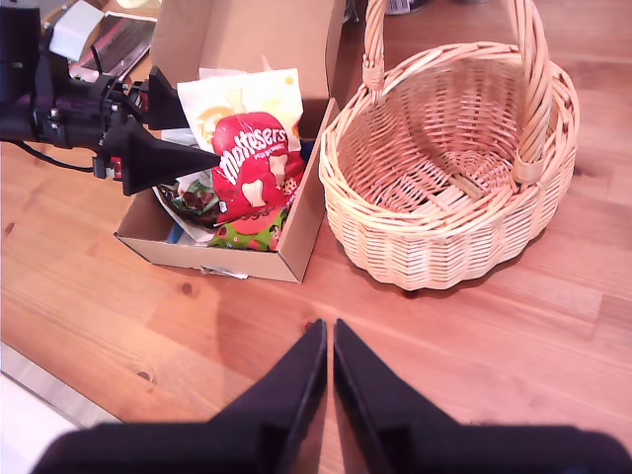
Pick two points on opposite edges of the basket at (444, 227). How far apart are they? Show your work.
Actual span: about 19.5 cm
Edges: (321, 145), (576, 145)
Apparent span = 576 - 321 = 255 px
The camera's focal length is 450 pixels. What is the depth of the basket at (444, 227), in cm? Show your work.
Distance = focal length * actual span / apparent span = 450 * 19.5 / 255 = 34.4 cm
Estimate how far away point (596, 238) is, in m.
0.404
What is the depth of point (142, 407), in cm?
44.3
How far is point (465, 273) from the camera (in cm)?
37.6
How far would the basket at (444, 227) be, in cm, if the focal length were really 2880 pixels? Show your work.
Distance = focal length * actual span / apparent span = 2880 * 19.5 / 255 = 220.2 cm
